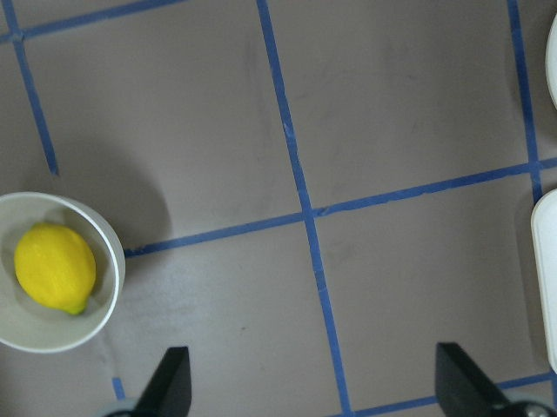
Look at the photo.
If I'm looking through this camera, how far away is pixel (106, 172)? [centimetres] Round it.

42 centimetres

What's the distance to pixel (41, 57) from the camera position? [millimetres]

397 millimetres

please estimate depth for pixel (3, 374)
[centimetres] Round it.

45 centimetres

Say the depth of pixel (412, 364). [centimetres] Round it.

45 centimetres

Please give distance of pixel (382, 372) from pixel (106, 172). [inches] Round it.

14 inches

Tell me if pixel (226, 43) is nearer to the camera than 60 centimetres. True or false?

true

